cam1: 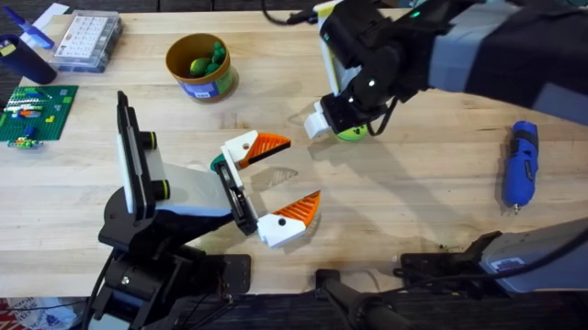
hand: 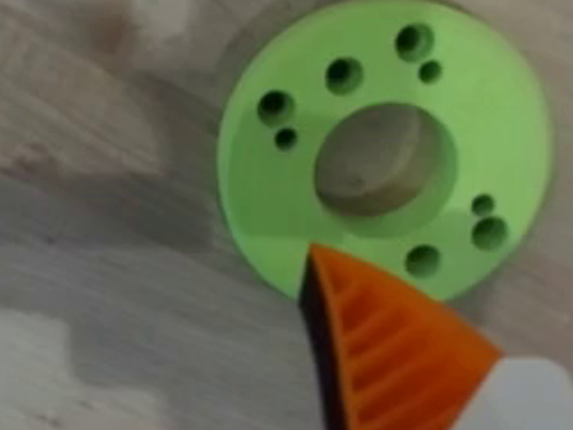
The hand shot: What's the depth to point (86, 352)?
About 26.2 cm.
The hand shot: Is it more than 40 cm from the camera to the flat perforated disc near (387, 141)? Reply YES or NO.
NO.
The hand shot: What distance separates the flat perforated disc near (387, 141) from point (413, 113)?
About 1.0 cm.
